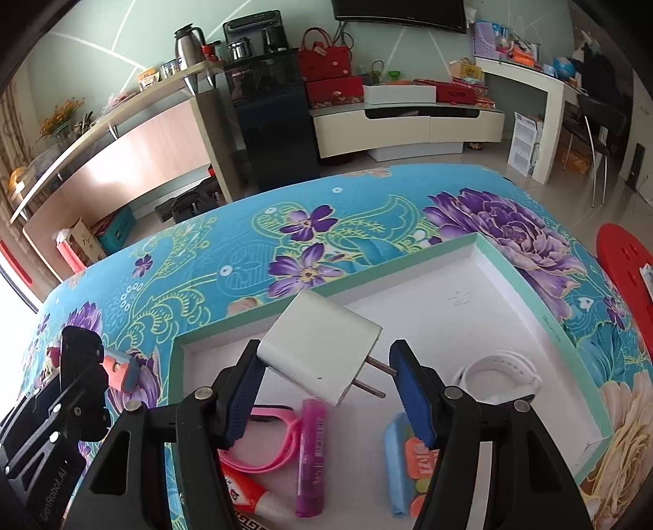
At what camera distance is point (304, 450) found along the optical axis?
12.5 centimetres

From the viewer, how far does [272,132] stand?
989mm

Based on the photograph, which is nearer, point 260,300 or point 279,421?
point 279,421

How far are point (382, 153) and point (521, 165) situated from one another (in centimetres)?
94.6

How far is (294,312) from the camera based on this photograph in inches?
4.31

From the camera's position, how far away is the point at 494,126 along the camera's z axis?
3.748ft

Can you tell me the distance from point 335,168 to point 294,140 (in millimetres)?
320

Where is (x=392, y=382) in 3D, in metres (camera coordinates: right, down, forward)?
(0.047, 0.071, 0.161)

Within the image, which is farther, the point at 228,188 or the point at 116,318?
the point at 228,188

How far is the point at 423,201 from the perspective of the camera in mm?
282

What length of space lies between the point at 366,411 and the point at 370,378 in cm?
2.4

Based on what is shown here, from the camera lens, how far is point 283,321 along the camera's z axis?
10.7 centimetres

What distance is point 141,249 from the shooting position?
12.49 inches

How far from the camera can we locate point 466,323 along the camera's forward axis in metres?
0.18

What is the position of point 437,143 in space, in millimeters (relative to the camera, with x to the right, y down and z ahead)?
(675, -828, 1236)

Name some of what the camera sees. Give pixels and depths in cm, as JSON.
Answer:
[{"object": "white charger", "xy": [320, 353], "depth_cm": 9.9}]

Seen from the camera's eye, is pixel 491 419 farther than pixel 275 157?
No

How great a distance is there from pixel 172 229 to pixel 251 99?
2.851 feet
